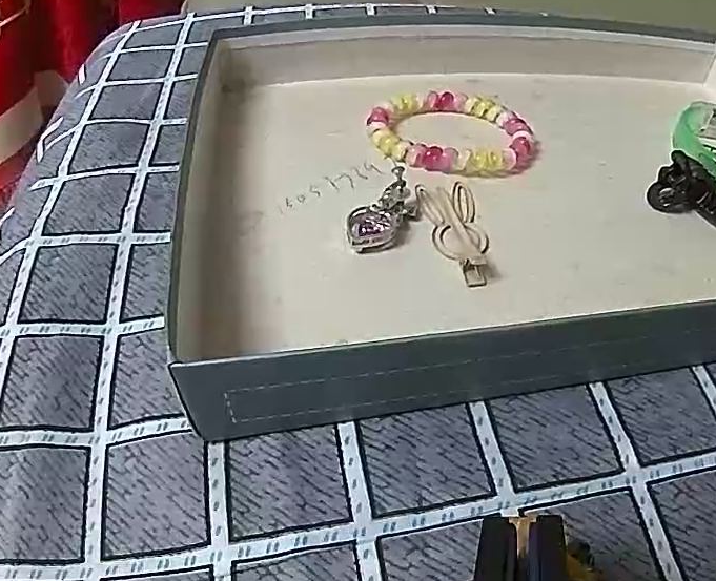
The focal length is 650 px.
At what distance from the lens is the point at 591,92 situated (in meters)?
0.320

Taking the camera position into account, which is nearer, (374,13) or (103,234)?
(103,234)

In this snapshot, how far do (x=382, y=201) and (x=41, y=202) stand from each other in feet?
0.483

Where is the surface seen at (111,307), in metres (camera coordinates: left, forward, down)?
(0.089, 0.222, 0.004)

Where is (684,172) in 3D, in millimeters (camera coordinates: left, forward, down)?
(-133, 243, -53)

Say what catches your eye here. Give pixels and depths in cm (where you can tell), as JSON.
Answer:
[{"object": "grey tray", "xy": [550, 376], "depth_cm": 18.4}, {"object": "gold clip", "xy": [461, 240], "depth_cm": 22.8}, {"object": "heart pendant", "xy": [376, 224], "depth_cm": 23.1}, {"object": "pink-yellow bead bracelet", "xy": [452, 131]}]

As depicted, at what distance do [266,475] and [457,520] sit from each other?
0.054 m

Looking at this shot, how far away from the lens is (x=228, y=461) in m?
0.178

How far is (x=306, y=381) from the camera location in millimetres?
166

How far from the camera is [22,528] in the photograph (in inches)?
6.35

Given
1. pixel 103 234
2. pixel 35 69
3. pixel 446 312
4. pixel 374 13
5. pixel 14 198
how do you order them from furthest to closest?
1. pixel 35 69
2. pixel 374 13
3. pixel 14 198
4. pixel 103 234
5. pixel 446 312

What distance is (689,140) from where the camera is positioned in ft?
0.878

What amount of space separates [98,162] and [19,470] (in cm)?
14.8

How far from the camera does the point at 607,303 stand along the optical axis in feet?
0.693

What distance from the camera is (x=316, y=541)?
0.520ft

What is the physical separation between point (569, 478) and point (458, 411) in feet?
0.125

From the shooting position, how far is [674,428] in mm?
177

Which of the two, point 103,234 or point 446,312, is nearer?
point 446,312
